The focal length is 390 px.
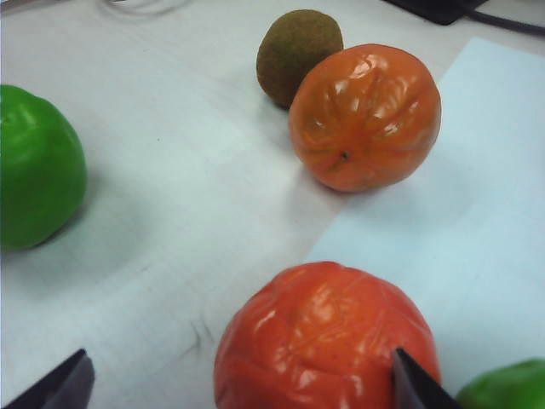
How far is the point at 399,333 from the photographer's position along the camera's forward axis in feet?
0.376

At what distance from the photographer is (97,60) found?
313 mm

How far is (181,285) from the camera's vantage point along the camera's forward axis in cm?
19.6

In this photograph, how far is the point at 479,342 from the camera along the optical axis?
0.178 metres

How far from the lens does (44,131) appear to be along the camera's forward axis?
0.180 m

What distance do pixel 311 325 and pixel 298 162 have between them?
14.5 centimetres

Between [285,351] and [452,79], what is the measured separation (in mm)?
262

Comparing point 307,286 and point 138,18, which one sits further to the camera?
point 138,18

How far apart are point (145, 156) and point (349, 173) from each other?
0.443 feet

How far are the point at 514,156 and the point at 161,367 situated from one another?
239 mm

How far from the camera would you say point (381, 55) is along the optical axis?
185mm

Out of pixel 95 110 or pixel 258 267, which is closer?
pixel 258 267

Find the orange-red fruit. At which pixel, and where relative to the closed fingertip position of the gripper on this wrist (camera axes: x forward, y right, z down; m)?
(324, 341), offset (0.015, 0.022, 0.002)

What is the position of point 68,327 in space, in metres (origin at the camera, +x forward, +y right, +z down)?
(0.184, -0.099, 0.059)

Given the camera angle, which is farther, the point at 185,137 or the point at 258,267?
the point at 185,137

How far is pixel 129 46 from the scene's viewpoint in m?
0.326

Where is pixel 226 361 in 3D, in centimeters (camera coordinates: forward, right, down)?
(12.2, -1.6, 5.0)

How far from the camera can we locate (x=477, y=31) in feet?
1.092
